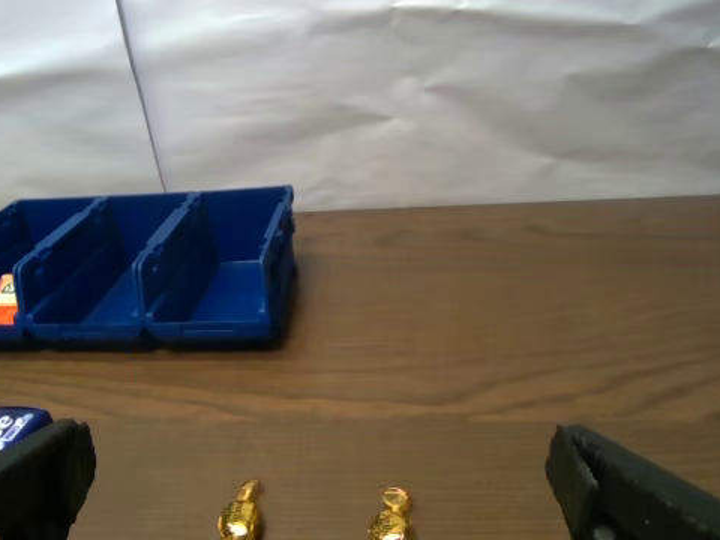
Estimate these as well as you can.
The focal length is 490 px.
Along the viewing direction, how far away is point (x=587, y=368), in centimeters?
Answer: approximately 35.4 cm
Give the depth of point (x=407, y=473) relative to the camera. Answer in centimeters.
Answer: approximately 28.5 cm
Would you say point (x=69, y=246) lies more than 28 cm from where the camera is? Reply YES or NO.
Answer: YES
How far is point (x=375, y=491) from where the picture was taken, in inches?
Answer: approximately 10.8 in
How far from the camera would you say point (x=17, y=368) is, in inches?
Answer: approximately 14.9 in
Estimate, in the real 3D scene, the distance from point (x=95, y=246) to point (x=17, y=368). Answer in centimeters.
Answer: approximately 12.8 cm
